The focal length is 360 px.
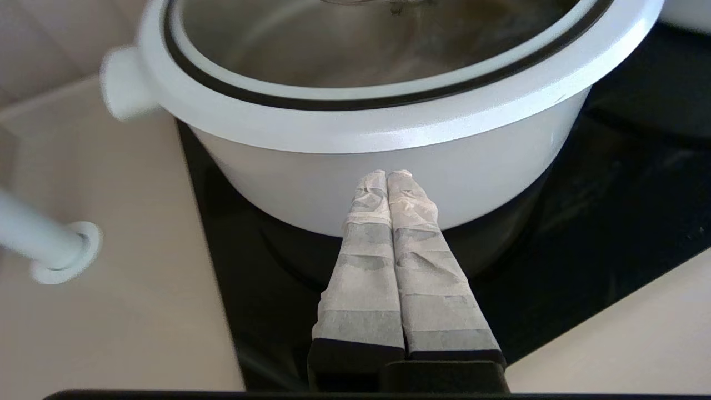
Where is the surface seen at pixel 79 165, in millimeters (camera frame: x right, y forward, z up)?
(-280, 363, 40)

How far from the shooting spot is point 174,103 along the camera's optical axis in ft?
0.656

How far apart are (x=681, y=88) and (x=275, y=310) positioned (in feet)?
1.210

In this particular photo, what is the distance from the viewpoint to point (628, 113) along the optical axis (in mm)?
293

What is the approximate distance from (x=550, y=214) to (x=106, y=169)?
39.8 centimetres

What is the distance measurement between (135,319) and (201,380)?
7.4cm

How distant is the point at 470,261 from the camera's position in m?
0.248

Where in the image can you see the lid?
(360, 50)

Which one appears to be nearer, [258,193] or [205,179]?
[258,193]

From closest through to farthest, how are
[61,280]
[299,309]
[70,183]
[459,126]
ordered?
[459,126] → [299,309] → [61,280] → [70,183]

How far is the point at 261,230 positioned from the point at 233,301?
0.057 metres

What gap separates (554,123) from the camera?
20.5 cm

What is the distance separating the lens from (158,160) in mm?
350

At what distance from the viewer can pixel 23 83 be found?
38.9 centimetres

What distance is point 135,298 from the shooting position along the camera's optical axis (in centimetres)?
27.2

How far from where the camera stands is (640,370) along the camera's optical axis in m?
0.205

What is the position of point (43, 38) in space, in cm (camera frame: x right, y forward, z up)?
(-31.9, 36.7, 16.9)

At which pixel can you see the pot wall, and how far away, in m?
[499, 161], 0.203 m
